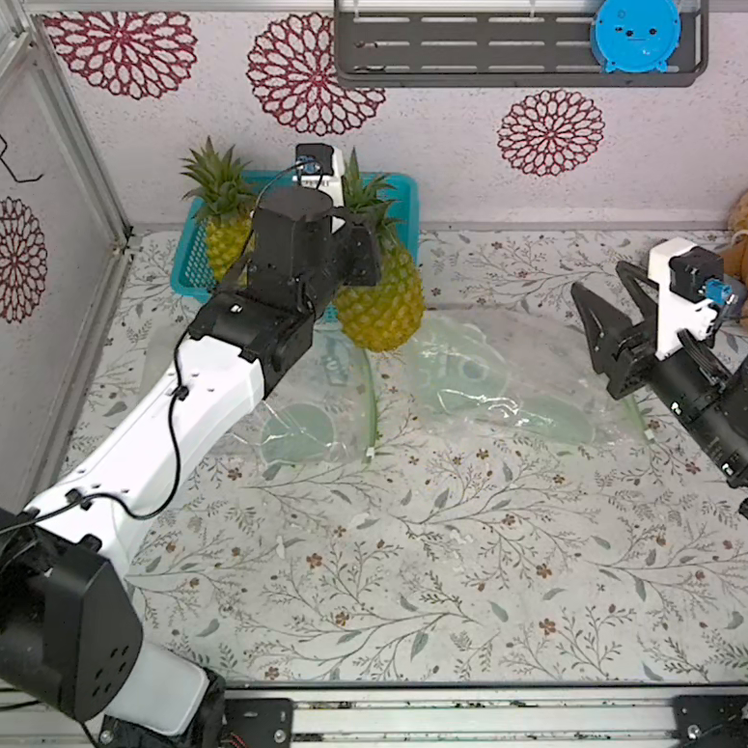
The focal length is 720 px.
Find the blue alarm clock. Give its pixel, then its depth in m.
(638, 22), 0.902 m
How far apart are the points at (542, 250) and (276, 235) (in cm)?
70.9
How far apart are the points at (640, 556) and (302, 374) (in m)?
0.518
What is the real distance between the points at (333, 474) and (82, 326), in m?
0.519
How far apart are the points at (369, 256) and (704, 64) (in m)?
0.533
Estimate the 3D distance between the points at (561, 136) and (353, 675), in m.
0.823
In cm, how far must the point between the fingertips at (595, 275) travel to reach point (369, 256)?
22.1
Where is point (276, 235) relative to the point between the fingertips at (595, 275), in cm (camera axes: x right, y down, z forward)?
-27.4, -3.1, -7.1
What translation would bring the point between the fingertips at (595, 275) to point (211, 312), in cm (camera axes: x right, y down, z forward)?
-32.7, 3.2, -6.9
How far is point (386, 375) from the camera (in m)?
1.051
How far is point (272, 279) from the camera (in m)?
0.601
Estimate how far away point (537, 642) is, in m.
0.820
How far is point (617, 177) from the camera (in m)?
1.213
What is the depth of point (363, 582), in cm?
86.0
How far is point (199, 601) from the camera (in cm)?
84.7
